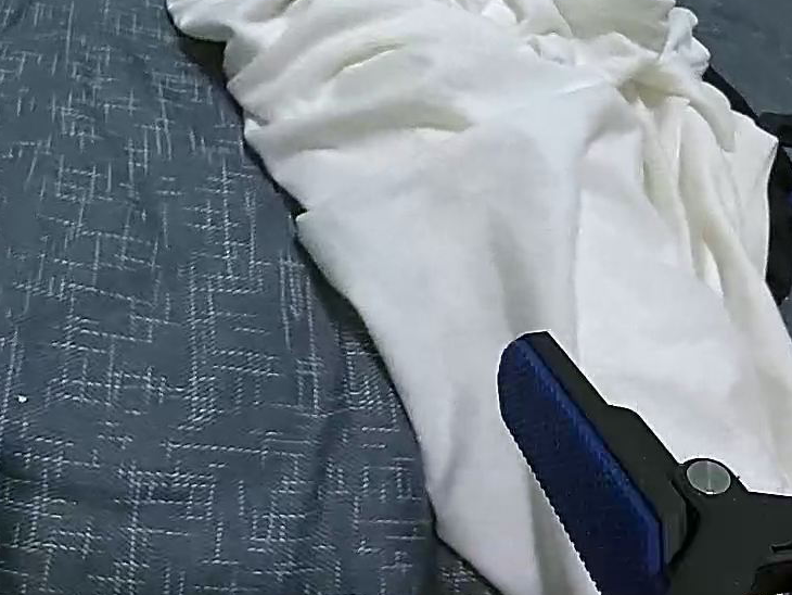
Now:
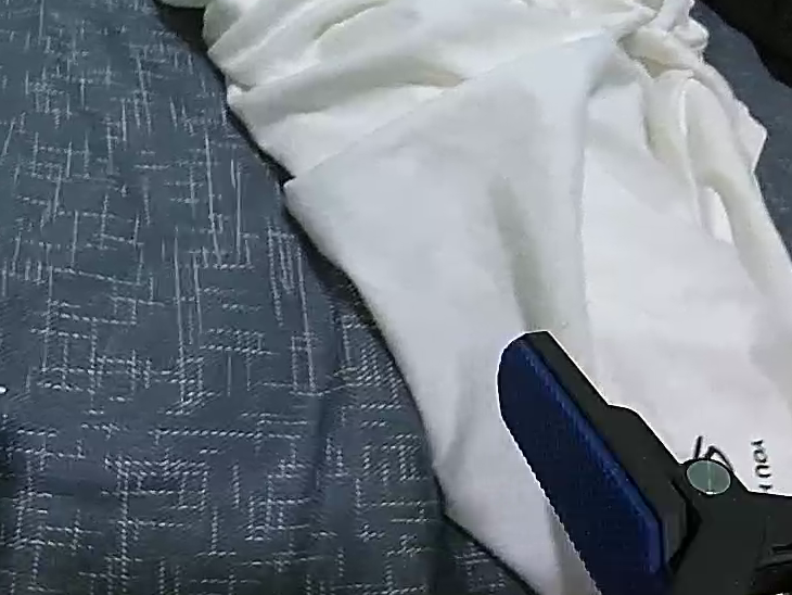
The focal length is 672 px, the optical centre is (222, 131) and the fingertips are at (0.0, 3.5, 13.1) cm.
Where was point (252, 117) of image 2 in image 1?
[267, 151]
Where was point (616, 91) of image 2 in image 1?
[616, 138]
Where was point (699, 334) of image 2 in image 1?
[682, 371]
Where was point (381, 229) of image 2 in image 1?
[386, 263]
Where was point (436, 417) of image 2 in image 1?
[432, 442]
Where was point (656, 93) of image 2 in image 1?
[655, 132]
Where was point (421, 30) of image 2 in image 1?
[431, 76]
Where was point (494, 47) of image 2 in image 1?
[500, 94]
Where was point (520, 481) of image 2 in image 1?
[507, 504]
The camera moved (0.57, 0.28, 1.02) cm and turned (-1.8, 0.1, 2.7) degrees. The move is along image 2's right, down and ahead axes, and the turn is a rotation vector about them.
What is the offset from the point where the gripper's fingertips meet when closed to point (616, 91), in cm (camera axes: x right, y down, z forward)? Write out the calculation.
Same point in image 1: (616, 138)
Lens distortion: too large to triangulate
Depth by eye ≈ 19.4 cm
Right of the camera ≈ 13.0 cm
Down from the camera ≈ -1.3 cm
Offset = (right, down, depth) - fingertips = (13.0, -1.3, 19.4) - (0.0, 3.5, 13.1) = (13.0, -4.8, 6.3) cm
Between the fingers? no
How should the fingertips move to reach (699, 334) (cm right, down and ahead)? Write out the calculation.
Same point in image 1: (682, 371)
Lens distortion: too large to triangulate
Depth by eye ≈ 14.3 cm
Right of the camera ≈ 13.0 cm
Down from the camera ≈ 5.6 cm
Offset = (right, down, depth) - fingertips = (13.0, 5.6, 14.3) - (0.0, 3.5, 13.1) = (13.0, 2.1, 1.2) cm
Between the fingers? no
